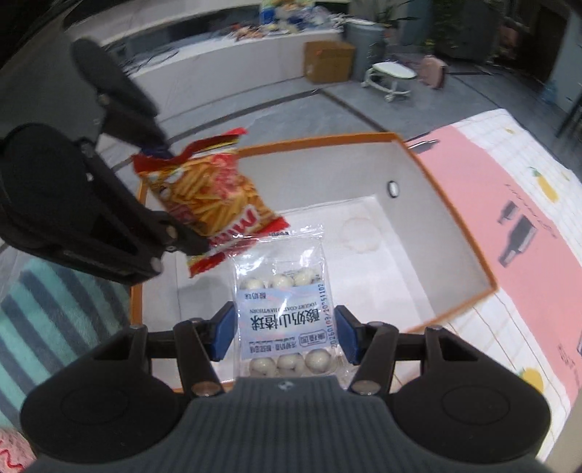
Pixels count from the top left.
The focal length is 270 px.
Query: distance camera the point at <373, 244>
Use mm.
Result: 346 millimeters.
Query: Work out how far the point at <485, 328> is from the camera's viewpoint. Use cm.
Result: Around 28.2 centimeters.
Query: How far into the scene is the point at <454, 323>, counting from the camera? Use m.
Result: Somewhere near 0.289 meters.
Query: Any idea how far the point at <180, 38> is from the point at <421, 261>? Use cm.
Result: Straight line: 162.2 centimeters.
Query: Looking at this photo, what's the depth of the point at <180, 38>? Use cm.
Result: It's roughly 111.5 centimeters from the lens.
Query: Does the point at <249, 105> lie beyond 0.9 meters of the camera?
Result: yes
